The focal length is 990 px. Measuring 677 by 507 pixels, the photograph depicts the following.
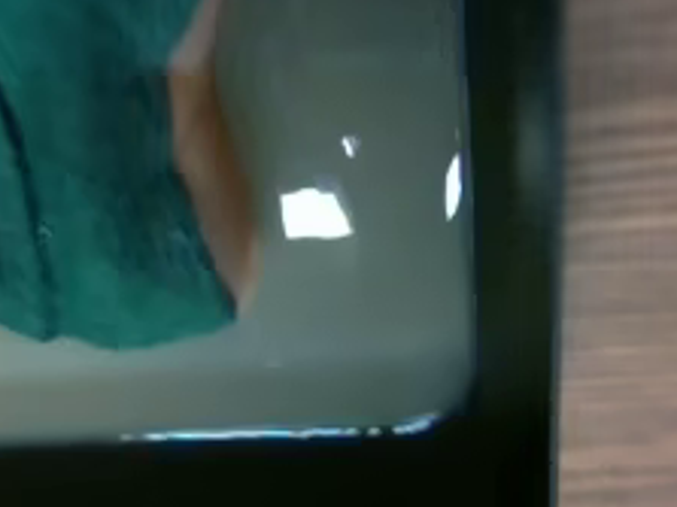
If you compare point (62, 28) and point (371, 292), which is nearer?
point (62, 28)

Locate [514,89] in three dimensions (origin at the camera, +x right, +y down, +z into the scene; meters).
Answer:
(0.029, -0.028, 0.178)

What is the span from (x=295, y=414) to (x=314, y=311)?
0.03m

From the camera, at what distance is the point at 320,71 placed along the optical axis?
0.570 feet

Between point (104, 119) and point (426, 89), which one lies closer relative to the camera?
point (104, 119)

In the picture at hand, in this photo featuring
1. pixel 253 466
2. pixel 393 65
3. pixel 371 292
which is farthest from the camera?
pixel 253 466

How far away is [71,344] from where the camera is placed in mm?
211

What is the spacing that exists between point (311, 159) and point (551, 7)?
0.05m

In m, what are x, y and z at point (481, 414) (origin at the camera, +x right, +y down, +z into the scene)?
(0.028, 0.034, 0.220)

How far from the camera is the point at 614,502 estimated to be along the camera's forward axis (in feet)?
0.80

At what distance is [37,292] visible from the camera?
0.562 ft

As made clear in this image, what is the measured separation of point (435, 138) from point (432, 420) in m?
0.07

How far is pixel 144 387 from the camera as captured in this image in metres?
0.22

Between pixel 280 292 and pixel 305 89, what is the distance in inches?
1.81

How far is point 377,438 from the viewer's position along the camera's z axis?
0.23 metres

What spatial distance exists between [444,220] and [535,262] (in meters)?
0.02

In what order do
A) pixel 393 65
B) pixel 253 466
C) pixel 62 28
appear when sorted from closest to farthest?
pixel 62 28
pixel 393 65
pixel 253 466

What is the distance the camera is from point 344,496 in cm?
22.1

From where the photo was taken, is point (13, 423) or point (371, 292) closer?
point (371, 292)

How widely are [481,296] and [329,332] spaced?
0.101 ft

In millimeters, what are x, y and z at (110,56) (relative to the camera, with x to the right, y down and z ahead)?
(-34, -30, 146)

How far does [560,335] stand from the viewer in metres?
0.21

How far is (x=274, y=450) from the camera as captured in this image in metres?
0.23
